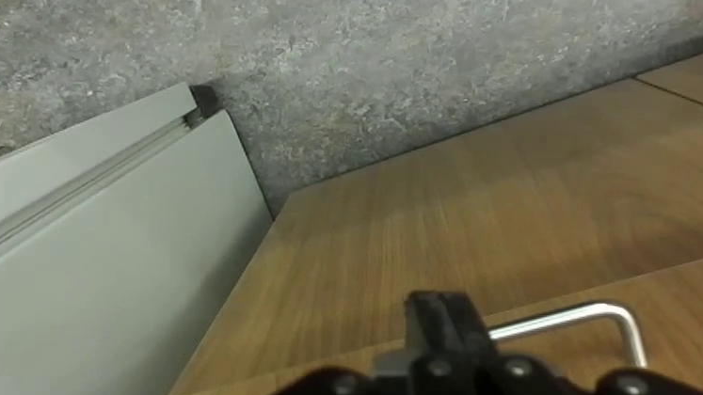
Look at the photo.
How far does the spot at (418, 207) lie from the point of view of this shot?
approximately 66.9 centimetres
Guess how far the spot at (454, 282) is from the lens.
approximately 47.2 centimetres
Need to know how much deeper the spot at (456, 290) is than the spot at (600, 344).
approximately 15.8 centimetres
Less than 40 centimetres from the camera: is that where the spot at (232, 93) is?
no
In three-dimensional space, how far apart are the spot at (600, 344) and the spot at (456, 290)?
approximately 16.3 centimetres
